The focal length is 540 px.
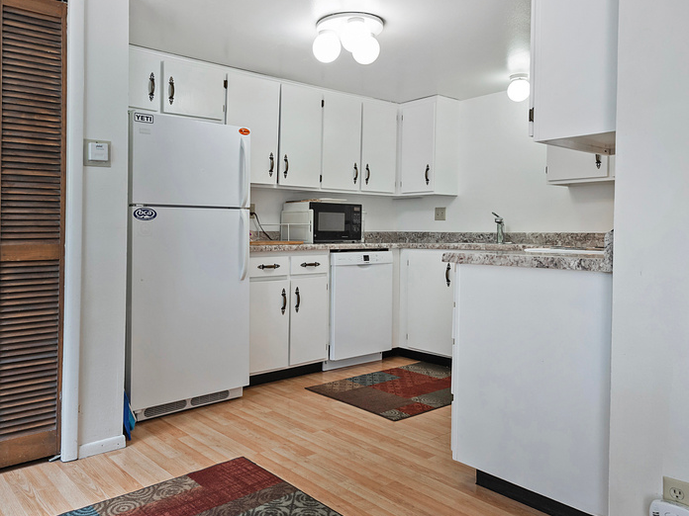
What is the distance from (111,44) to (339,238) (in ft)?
7.42

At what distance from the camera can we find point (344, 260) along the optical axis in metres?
4.05

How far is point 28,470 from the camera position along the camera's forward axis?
90.2 inches

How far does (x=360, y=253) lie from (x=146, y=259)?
5.93 feet

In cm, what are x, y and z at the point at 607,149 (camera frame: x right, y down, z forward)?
(114, -48, 247)

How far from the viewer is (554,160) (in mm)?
3764

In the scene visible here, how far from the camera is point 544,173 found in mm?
4273

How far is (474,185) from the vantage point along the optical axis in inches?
186

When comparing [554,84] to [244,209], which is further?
[244,209]

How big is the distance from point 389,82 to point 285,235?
1.44 m

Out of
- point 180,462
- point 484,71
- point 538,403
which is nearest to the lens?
point 538,403

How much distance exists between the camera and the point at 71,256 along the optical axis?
7.75 ft

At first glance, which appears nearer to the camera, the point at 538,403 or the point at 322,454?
the point at 538,403

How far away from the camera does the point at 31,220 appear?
2269 mm

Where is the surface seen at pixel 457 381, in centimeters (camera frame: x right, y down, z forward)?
(47, 51, 233)

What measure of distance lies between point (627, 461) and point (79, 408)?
2.20 metres

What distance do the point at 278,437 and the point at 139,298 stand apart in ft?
3.37

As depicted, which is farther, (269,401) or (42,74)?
(269,401)

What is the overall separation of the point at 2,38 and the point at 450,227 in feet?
12.1

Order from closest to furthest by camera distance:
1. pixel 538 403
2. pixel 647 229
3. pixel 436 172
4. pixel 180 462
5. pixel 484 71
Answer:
pixel 647 229, pixel 538 403, pixel 180 462, pixel 484 71, pixel 436 172

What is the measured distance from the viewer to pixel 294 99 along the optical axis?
4013 millimetres

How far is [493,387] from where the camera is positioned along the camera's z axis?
2.20 m

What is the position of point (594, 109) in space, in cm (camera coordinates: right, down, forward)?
(85, -52, 193)
